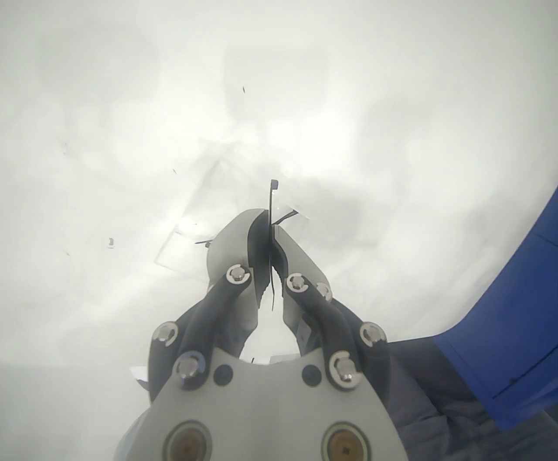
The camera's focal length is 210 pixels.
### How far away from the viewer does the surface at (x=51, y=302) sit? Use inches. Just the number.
8

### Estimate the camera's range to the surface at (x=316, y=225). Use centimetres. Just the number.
21

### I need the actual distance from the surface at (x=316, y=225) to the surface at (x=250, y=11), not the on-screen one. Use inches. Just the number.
7

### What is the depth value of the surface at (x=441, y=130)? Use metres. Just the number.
0.18

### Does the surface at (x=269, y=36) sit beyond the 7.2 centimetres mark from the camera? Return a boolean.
True

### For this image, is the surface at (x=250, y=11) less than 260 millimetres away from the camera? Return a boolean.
True

